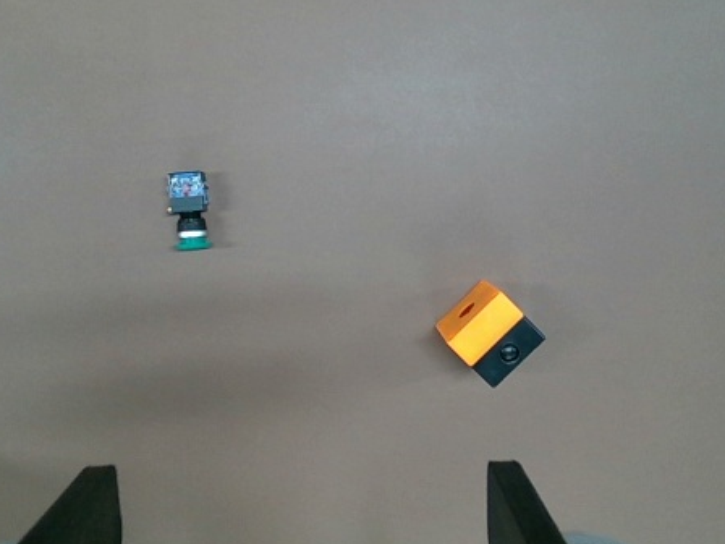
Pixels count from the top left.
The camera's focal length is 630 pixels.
[INFO] point (382, 25) observed depth: 626 millimeters.
[INFO] point (515, 229) camera depth: 667 millimeters.
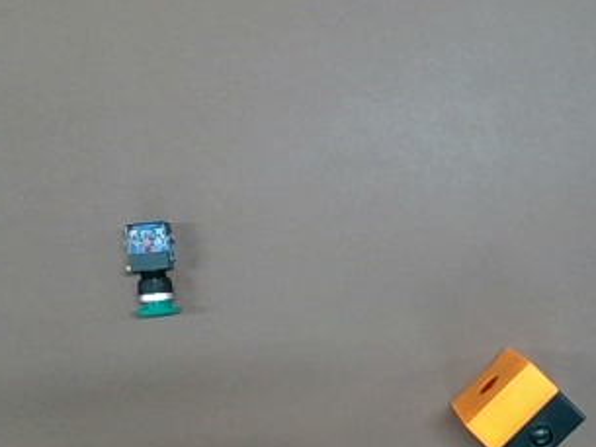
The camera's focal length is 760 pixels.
[INFO] point (450, 264) observed depth: 651 millimeters.
[INFO] point (278, 231) camera depth: 656 millimeters.
